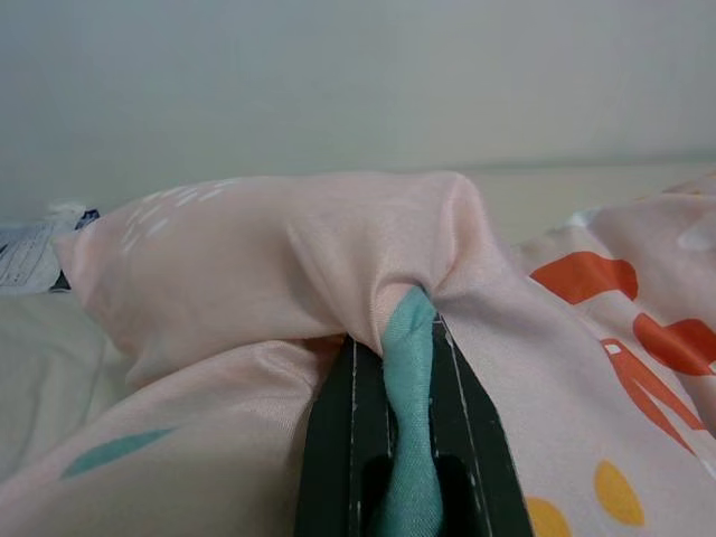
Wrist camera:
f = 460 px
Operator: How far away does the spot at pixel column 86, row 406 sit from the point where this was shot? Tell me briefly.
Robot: Depth: 0.538 metres.
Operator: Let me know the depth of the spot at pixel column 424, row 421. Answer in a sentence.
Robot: The camera is 0.070 metres from the spot at pixel column 424, row 421.
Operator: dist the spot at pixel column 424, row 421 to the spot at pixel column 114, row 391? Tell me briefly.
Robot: Around 0.581 metres, point to point.
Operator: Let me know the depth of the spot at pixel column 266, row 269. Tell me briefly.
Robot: 0.112 metres, roughly.
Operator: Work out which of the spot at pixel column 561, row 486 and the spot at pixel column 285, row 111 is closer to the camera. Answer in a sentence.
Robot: The nearer one is the spot at pixel column 561, row 486.
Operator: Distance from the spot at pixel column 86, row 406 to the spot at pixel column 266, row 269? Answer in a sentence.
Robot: It comes to 0.547 metres.
